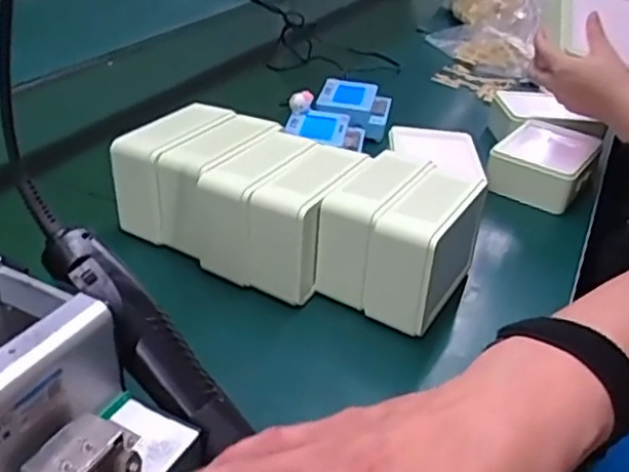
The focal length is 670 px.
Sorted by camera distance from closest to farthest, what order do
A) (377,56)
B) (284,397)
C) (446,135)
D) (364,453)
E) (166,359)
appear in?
(364,453), (166,359), (284,397), (446,135), (377,56)

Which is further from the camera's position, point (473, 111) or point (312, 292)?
point (473, 111)

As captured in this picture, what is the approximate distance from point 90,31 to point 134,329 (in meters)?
1.526

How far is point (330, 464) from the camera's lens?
266 millimetres

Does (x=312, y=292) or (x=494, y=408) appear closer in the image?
(x=494, y=408)

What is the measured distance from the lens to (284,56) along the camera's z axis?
1186mm

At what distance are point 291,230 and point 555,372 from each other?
308 millimetres

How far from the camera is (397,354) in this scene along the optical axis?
1.889 feet

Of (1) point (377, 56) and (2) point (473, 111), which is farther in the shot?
(1) point (377, 56)

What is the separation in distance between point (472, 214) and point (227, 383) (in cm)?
26.0

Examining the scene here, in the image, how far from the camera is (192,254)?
64.0 cm

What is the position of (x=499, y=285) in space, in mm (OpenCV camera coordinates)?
(195, 53, 706)

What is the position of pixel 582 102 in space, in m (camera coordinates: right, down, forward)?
(0.311, -0.156, 0.776)

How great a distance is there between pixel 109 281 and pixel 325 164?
270 mm

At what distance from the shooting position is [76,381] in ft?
1.279

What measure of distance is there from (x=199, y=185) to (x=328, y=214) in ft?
0.389

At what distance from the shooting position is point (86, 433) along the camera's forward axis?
33.8 cm

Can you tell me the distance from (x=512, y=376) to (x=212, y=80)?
3.196 feet

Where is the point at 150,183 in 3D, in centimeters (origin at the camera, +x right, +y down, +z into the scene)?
(-15.5, -5.0, 62.8)

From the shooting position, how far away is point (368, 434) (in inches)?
10.70

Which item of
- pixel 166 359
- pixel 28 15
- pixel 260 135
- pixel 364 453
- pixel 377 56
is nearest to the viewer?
pixel 364 453

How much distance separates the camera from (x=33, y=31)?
5.521 ft

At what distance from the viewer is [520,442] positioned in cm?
25.7
